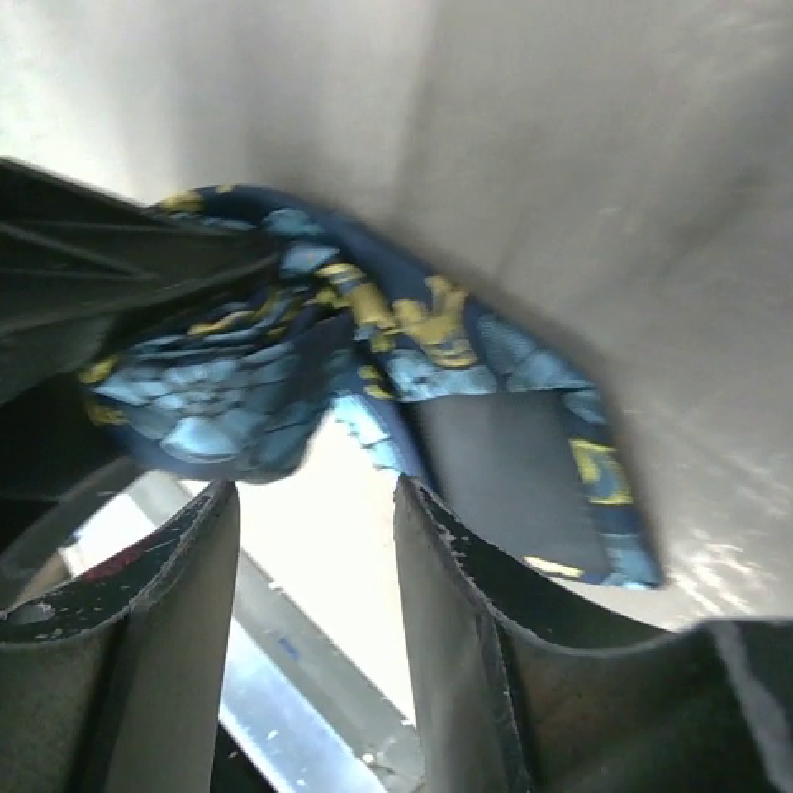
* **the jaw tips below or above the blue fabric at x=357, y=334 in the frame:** below
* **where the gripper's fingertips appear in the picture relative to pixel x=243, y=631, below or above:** above
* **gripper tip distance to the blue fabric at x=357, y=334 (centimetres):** 4.2
